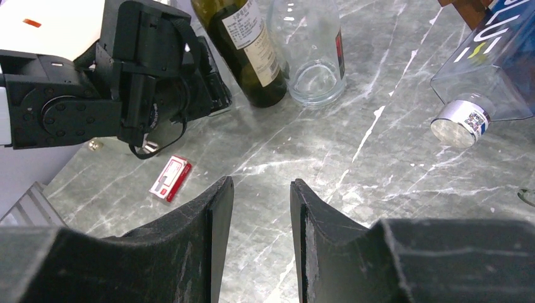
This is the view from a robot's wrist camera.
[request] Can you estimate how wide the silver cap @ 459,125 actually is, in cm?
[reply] Around 3.2cm
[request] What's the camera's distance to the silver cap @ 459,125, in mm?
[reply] Around 201mm
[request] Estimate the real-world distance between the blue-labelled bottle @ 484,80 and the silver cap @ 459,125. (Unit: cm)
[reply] Around 3.7cm
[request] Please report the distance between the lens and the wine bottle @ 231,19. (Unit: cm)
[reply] Around 31.6cm
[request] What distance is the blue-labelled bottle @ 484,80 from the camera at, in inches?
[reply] Around 7.8in
